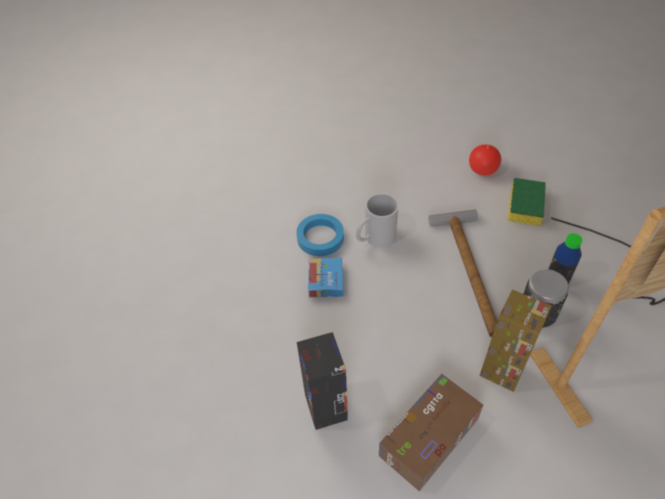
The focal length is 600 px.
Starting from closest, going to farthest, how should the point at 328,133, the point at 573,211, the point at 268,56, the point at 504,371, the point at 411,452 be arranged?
the point at 411,452, the point at 504,371, the point at 573,211, the point at 328,133, the point at 268,56

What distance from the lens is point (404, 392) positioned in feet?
3.70

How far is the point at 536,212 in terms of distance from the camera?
135.6 centimetres

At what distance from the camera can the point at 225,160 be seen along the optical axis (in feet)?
5.12

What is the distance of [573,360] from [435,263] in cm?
38.0

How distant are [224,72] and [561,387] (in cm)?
129.8

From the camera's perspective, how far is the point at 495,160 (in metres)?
1.44

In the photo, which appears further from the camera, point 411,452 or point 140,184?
point 140,184

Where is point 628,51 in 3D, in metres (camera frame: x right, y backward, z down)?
(0.892, -1.802, -0.596)

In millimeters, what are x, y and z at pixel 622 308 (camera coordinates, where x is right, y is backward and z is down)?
(595, -1227, 122)

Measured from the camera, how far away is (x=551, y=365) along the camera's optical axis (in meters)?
1.14

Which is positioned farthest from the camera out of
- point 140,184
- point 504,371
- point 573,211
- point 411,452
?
point 140,184

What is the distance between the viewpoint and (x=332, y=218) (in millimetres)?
1383

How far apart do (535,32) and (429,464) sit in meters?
1.47

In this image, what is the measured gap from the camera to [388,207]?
1343mm

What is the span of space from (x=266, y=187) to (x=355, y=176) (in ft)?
0.74

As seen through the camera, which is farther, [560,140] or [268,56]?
[268,56]

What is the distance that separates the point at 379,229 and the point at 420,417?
1.426 feet

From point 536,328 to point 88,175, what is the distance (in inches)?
45.87

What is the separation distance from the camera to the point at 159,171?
5.053ft

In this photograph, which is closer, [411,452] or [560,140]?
[411,452]

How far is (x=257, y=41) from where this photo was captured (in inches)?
75.36

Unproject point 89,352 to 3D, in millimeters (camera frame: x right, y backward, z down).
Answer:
(-492, -1207, 208)
